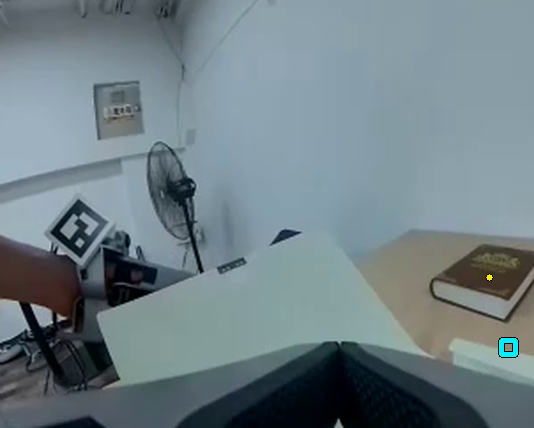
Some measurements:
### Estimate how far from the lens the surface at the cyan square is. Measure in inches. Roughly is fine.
Approx. 10 inches.

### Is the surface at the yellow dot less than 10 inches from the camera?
No.

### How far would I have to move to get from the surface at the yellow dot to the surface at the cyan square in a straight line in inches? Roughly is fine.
Approx. 6 inches.

